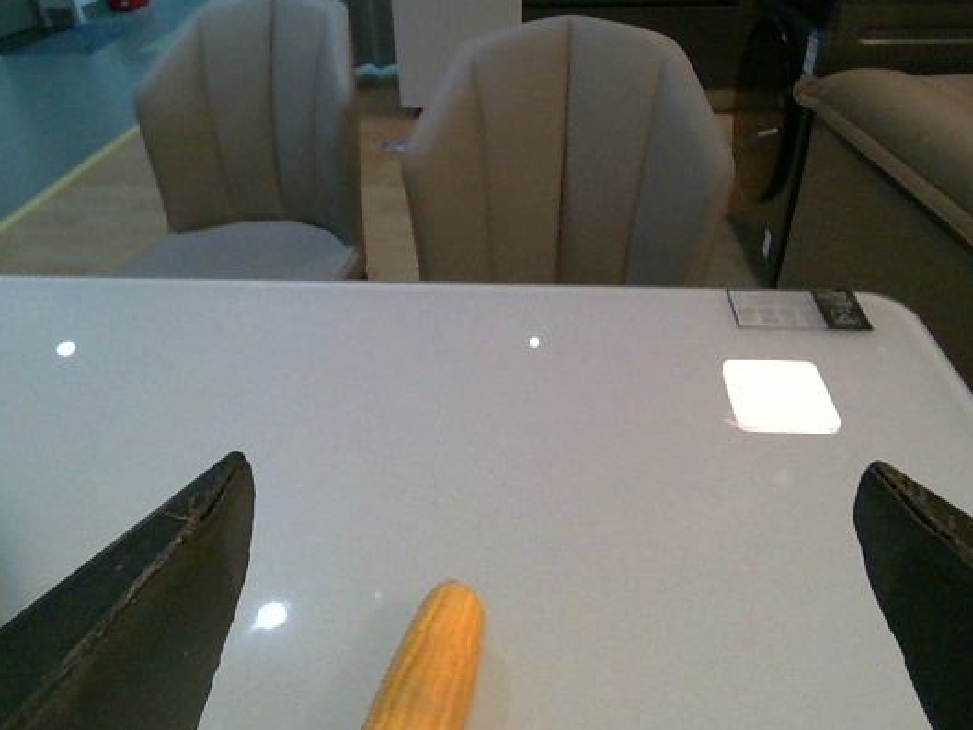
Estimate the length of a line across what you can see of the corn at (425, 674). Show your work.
Actual span ≈ 4.5 cm
Edge pixels: (393, 661), (471, 693)
Span in pixels = sqrt((471 - 393)^2 + (693 - 661)^2) = 84 px
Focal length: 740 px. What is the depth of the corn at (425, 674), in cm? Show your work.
Distance = focal length * actual span / span in pixels = 740 * 4.5 / 84 = 39.6 cm
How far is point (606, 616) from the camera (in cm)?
46.9
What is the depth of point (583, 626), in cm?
46.1
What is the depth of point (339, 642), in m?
0.446
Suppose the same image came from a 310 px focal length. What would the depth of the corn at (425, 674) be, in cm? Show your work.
Distance = focal length * actual span / span in pixels = 310 * 4.5 / 84 = 16.6 cm
